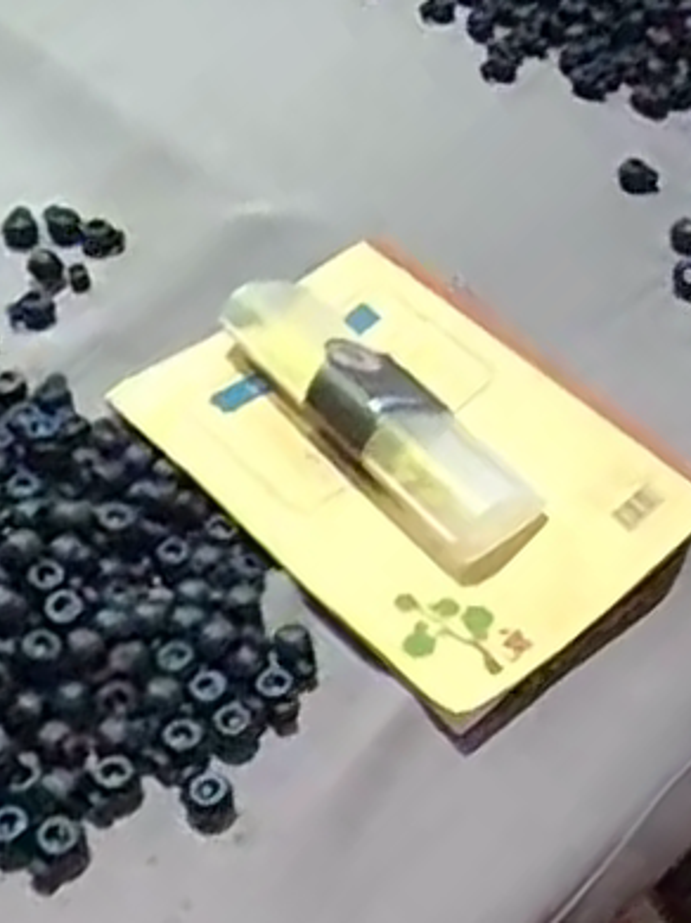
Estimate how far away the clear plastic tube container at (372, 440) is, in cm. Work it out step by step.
Edges: (243, 284), (513, 555)
Real size ~ 15.2 cm
Size in the image = sqrt((513 - 243)**2 + (555 - 284)**2) = 383 px
Focal length ~ 1450 px
Distance = focal length * real size / size in the image = 1450 * 15.2 / 383 = 57.5 cm
